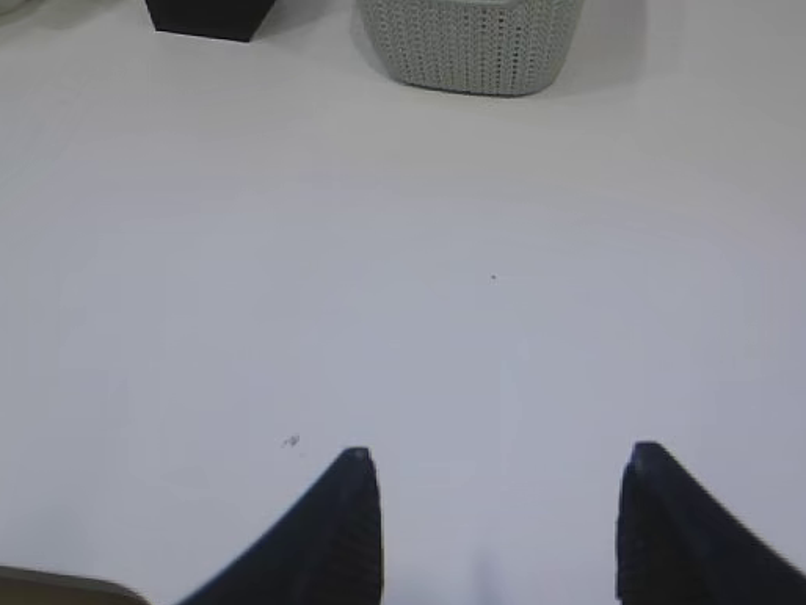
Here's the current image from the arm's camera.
What's the along-axis gap between the gripper tips and the basket at 466,24 in centimeters? Leave out the unit.
40.4

In the eye-in-hand camera, how far vertically is the basket at 466,24 from the gripper's approach line in centimeters?
up: 3.4

Where is the basket at 466,24 left-right relative to the gripper fingers, and how far in centimeters?
left: 1.0

